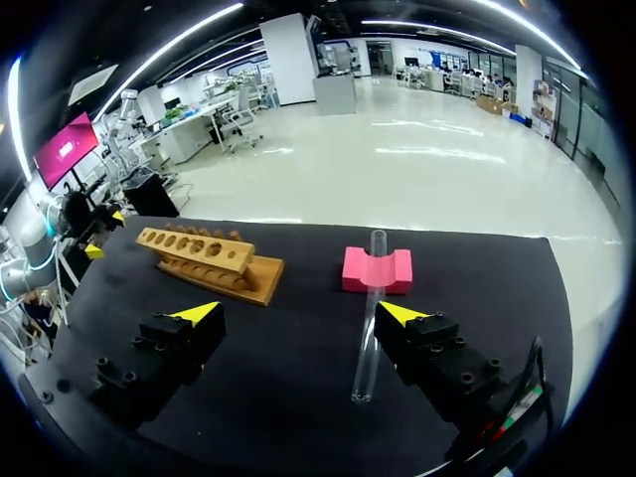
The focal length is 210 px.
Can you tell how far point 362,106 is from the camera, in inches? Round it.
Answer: 134 inches.
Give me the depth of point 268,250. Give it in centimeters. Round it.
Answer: 32 centimeters.
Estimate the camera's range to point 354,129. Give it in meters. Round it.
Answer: 2.66 meters.
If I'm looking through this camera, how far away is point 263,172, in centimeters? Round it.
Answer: 219 centimeters.
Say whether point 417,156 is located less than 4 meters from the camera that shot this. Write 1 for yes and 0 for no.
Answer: 1
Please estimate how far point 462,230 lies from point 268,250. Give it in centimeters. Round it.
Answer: 150 centimeters.
